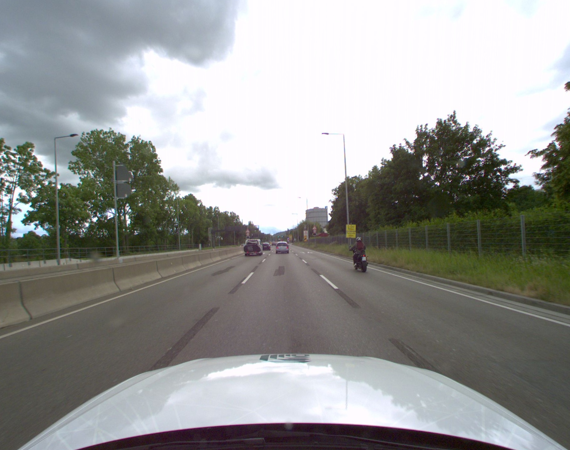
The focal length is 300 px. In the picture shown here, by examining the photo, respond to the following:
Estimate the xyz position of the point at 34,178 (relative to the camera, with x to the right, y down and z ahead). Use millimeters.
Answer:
(-24877, -4533, 29977)

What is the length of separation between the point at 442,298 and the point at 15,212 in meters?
38.2

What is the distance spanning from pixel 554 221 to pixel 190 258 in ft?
56.5

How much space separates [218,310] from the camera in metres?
6.65

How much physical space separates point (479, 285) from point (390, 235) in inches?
767

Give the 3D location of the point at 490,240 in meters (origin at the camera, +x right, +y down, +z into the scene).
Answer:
(10.04, 0.78, 14.99)

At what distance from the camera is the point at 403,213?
3685 cm

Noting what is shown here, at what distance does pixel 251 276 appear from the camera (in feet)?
44.0

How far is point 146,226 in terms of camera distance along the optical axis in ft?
190

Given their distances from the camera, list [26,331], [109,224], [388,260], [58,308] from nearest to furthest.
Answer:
[26,331] < [58,308] < [388,260] < [109,224]

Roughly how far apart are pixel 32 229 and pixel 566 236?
143ft

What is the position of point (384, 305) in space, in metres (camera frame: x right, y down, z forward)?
(2.27, 1.84, 6.94)

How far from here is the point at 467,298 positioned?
7.54 meters

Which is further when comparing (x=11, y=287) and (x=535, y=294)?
(x=535, y=294)

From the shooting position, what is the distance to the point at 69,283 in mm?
7646

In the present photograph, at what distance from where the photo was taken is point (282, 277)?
12527 mm

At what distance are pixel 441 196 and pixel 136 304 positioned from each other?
31056 millimetres

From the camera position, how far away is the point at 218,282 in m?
11.6

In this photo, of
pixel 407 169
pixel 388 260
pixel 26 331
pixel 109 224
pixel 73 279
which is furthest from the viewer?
pixel 109 224

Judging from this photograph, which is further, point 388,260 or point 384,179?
point 384,179

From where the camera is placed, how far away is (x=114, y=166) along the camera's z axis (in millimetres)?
10507

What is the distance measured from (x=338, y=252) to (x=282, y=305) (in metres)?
24.5

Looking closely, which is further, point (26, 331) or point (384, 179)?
point (384, 179)
